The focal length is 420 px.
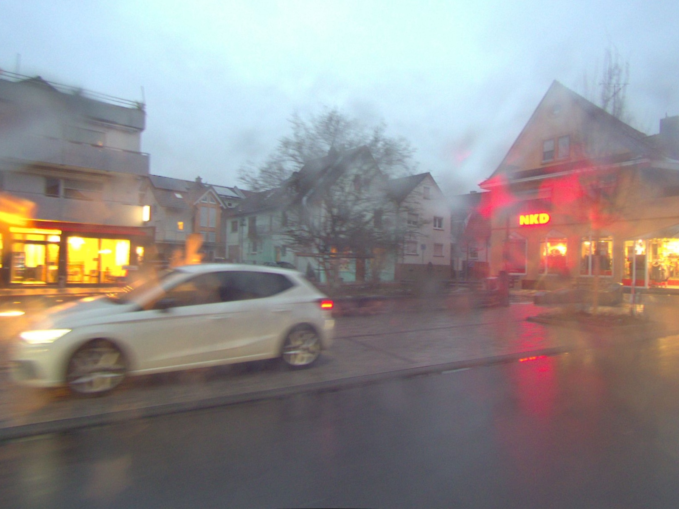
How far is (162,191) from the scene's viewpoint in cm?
4419

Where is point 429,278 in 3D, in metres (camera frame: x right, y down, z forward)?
(2.77, 0.72, 12.93)

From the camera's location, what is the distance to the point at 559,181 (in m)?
27.3

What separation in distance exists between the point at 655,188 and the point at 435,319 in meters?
23.9

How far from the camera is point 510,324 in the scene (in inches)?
394

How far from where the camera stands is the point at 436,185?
41.2m

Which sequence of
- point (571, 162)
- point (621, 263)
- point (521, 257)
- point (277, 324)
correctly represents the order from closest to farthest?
point (277, 324)
point (571, 162)
point (621, 263)
point (521, 257)

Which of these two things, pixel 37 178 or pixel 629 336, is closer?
pixel 629 336

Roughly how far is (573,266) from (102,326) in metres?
27.9

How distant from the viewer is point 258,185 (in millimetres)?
13213

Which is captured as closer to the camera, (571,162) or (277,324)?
(277,324)

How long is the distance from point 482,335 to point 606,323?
3688mm

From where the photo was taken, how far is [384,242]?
16.6 metres

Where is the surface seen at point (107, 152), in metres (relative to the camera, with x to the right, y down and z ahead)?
(-12.55, -5.29, 22.33)

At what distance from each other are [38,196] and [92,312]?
2026cm

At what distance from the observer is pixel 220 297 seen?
17.8 ft

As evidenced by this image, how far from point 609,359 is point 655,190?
10.5 metres

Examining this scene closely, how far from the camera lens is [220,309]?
5.29 meters

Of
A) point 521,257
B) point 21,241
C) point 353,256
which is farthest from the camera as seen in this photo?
point 521,257

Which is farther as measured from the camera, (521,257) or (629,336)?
(521,257)

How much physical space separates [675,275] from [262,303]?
27.5 m

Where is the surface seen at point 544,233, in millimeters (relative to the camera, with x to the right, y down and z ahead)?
(13072, -1251, 27043)

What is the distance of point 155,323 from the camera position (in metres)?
4.87
